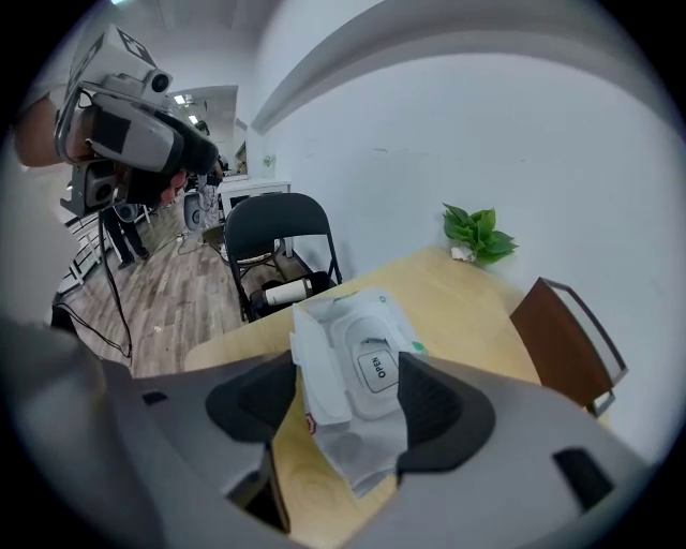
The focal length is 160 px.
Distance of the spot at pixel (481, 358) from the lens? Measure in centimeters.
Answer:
17.3 centimeters.
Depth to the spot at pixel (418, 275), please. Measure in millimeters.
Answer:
324 millimeters.
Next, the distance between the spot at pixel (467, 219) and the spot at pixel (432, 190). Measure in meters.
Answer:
0.155 meters.
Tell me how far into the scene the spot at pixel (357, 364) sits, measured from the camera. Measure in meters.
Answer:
0.128 meters.
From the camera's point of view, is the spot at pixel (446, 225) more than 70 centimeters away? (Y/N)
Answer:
N.
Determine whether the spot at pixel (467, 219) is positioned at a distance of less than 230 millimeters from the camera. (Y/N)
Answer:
N.
